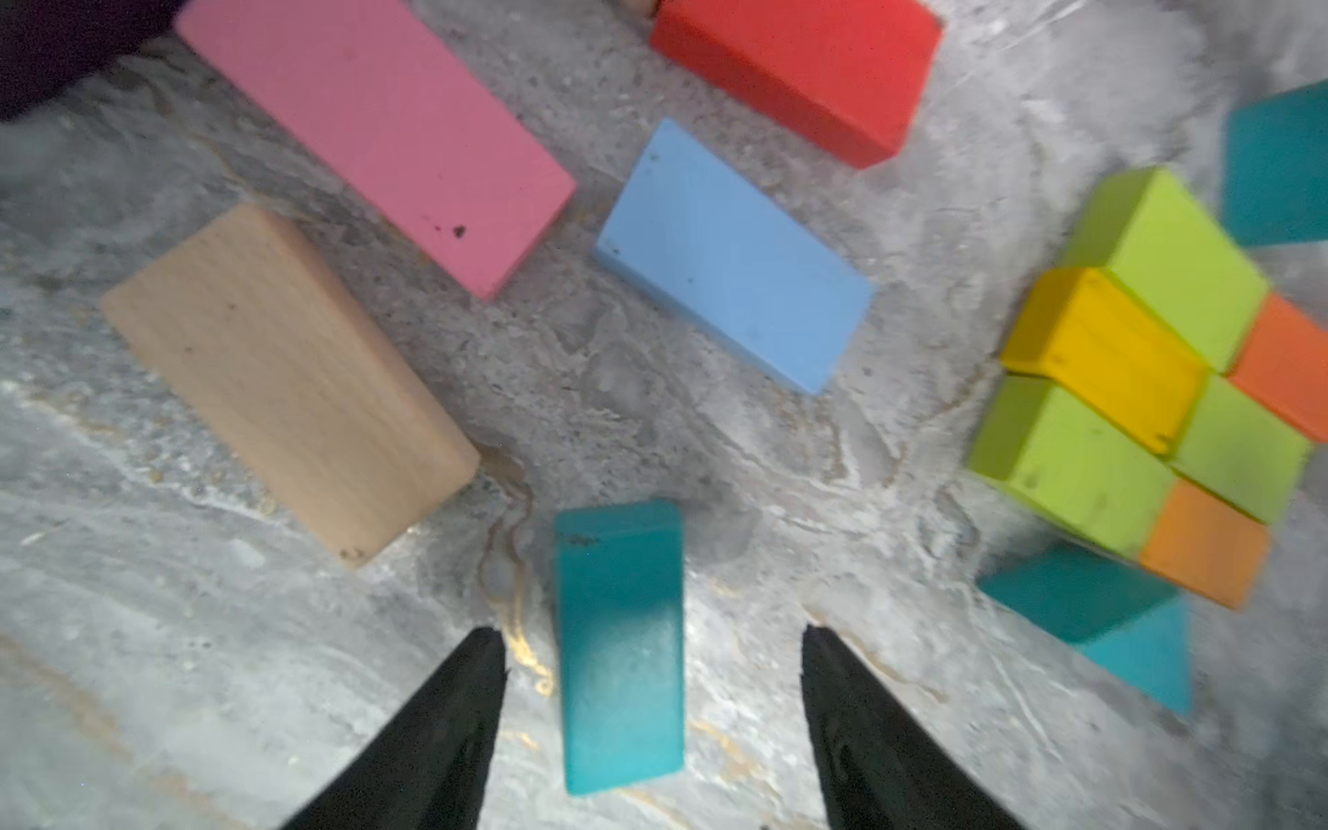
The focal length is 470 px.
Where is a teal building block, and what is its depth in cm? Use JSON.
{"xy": [620, 546], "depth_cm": 10.1}
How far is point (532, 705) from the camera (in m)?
0.119
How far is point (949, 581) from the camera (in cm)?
14.5
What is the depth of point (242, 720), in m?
0.103
